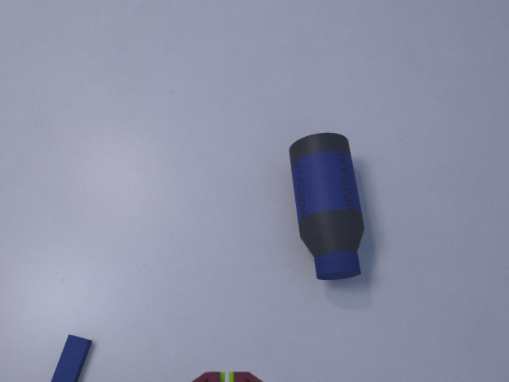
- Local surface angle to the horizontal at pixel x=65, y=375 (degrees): 0
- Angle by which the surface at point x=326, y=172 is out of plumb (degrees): 84
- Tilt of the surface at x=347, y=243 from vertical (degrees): 56
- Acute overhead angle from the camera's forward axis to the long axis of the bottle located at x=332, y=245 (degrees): 7
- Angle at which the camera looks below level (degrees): 68
